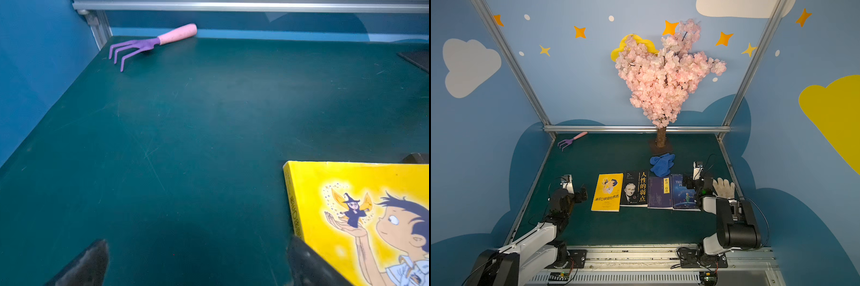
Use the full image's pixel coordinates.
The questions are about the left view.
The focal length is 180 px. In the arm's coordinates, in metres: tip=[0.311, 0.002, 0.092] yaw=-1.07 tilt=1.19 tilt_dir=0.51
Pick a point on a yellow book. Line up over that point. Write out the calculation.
Yellow book: at (376, 214)
Where the gripper would land: (199, 258)
Error right in the image ≈ 0.160 m
Error up in the image ≈ 0.028 m
Image right, in the arm's axes = (cos(yaw), sin(yaw)) = (cos(-1.07), sin(-1.07)) = (0.480, -0.877)
Image up, in the arm's axes = (-sin(yaw), cos(yaw)) = (0.877, 0.480)
Move = error right * image right + error up * image up = 0.160 * (0.480, -0.877) + 0.028 * (0.877, 0.480) = (0.101, -0.127) m
New position = tip + move = (0.311, 0.002) + (0.101, -0.127) = (0.412, -0.125) m
Length of the move = sqrt(0.101^2 + (-0.127)^2) = 0.162 m
Lined up already (within 0.02 m)? 0.162 >= 0.02, so no
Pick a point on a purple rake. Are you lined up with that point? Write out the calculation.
Purple rake: at (148, 43)
Where the gripper would land: (199, 258)
Error right in the image ≈ -0.102 m
Error up in the image ≈ 0.339 m
Image right, in the arm's axes = (cos(yaw), sin(yaw)) = (cos(-1.07), sin(-1.07)) = (0.480, -0.877)
Image up, in the arm's axes = (-sin(yaw), cos(yaw)) = (0.877, 0.480)
Move = error right * image right + error up * image up = -0.102 * (0.480, -0.877) + 0.339 * (0.877, 0.480) = (0.248, 0.252) m
New position = tip + move = (0.311, 0.002) + (0.248, 0.252) = (0.559, 0.254) m
Length of the move = sqrt(0.248^2 + 0.252^2) = 0.354 m
Lined up (within 0.02 m)? 0.354 >= 0.02, so no
